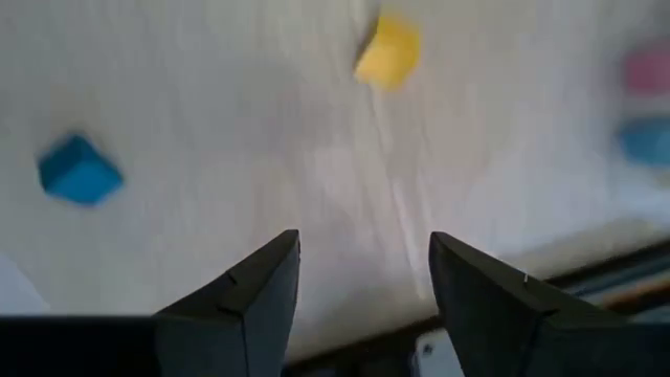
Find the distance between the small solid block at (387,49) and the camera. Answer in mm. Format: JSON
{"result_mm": 203}
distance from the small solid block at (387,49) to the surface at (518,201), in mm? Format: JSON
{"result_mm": 164}
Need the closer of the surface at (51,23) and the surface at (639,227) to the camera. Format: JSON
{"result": "surface at (51,23)"}
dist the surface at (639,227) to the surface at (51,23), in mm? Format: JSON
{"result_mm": 462}
